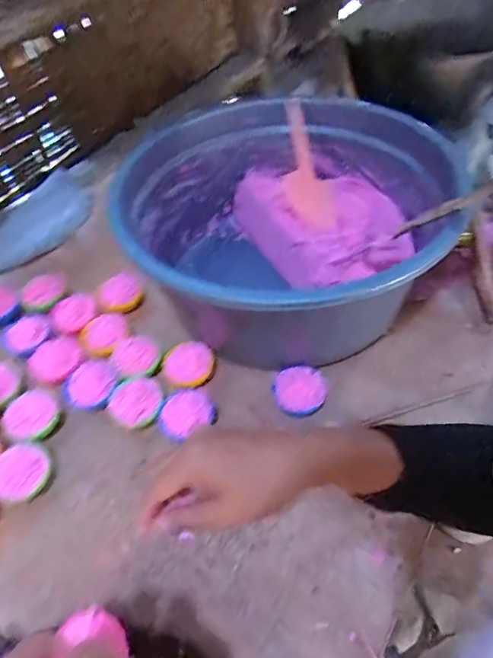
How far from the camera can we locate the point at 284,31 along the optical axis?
45.58 inches

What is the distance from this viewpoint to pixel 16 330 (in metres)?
0.572

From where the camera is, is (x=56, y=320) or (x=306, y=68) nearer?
(x=56, y=320)

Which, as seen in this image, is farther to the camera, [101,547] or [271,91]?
[271,91]

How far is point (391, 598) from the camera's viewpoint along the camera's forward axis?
388 millimetres

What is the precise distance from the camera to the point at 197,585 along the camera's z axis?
16.08 inches

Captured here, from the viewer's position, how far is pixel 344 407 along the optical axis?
51.5 centimetres

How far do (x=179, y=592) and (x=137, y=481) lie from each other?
0.114 metres

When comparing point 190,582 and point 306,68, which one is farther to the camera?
point 306,68

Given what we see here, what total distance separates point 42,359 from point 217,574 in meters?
0.333

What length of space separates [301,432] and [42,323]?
0.364 m

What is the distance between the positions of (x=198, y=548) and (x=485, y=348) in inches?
15.82

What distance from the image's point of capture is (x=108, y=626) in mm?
346

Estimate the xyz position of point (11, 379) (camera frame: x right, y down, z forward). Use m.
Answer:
(-0.286, 0.061, 0.533)

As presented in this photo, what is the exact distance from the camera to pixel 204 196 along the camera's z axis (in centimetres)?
68.2

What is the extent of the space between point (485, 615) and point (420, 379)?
2.902 ft

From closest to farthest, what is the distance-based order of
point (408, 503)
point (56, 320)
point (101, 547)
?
1. point (408, 503)
2. point (101, 547)
3. point (56, 320)

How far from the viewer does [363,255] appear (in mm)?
520

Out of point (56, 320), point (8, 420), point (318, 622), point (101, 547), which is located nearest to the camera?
point (318, 622)

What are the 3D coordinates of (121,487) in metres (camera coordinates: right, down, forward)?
(-0.133, 0.167, 0.465)

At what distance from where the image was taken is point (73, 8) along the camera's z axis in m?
0.781

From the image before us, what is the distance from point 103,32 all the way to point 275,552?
0.939 meters

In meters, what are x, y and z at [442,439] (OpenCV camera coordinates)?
(0.157, 0.089, 0.352)
